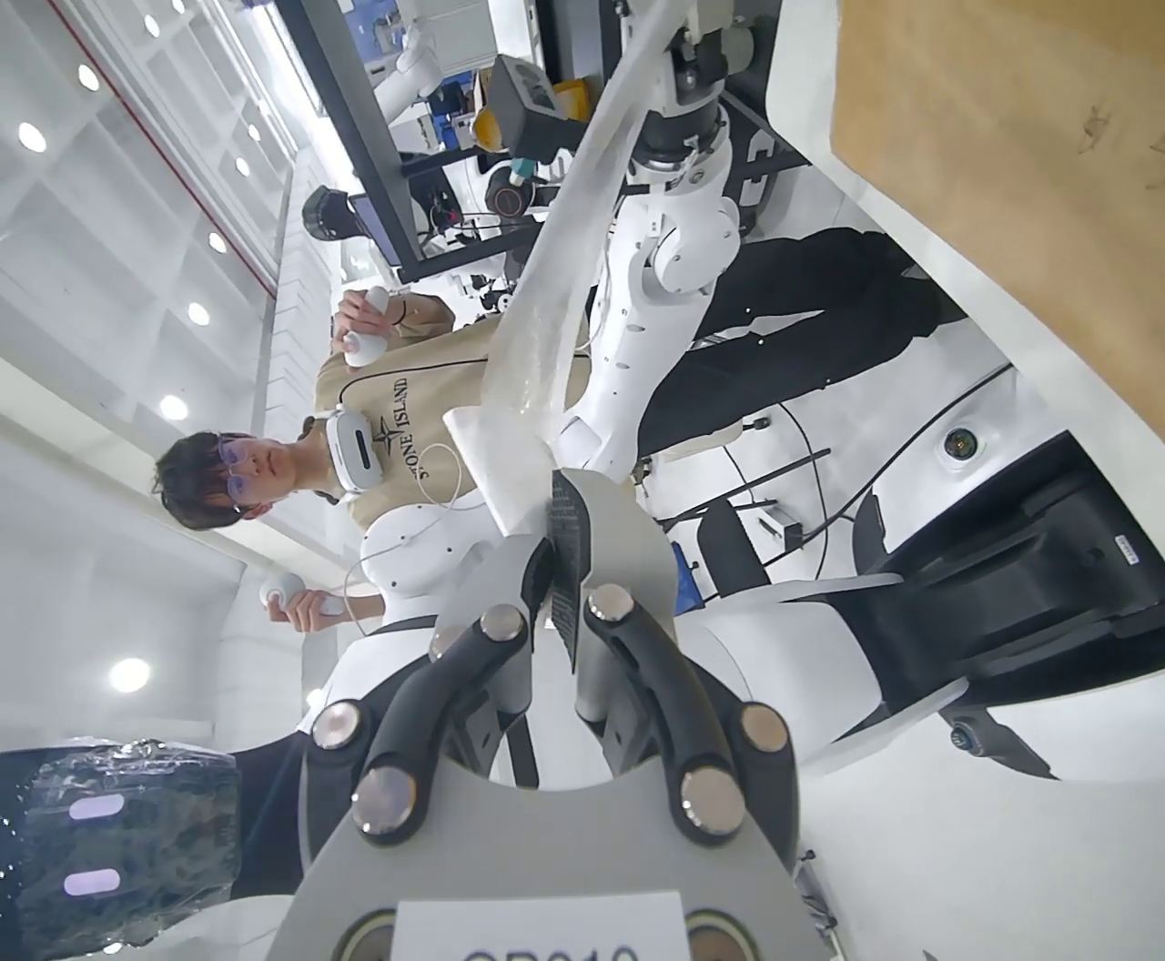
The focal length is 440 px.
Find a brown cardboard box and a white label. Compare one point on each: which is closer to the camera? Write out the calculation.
Brown cardboard box: at (1013, 125), depth ≈ 13.0 cm
White label: at (616, 925), depth ≈ 4.6 cm
Compare the depths: 4.6 < 13.0
Closer to the camera: white label
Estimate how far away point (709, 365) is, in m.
0.761
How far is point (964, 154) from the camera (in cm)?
15.2
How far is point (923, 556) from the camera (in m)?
0.665
